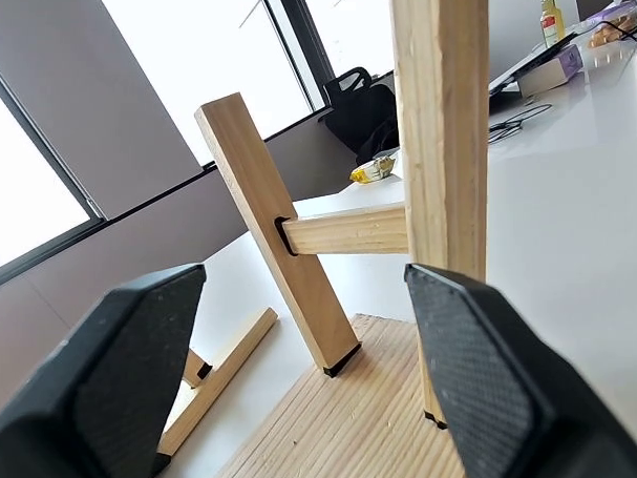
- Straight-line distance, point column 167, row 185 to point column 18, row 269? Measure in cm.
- 62.0 cm
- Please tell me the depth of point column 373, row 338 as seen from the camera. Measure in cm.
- 24.9 cm
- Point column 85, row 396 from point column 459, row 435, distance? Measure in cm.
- 7.7 cm
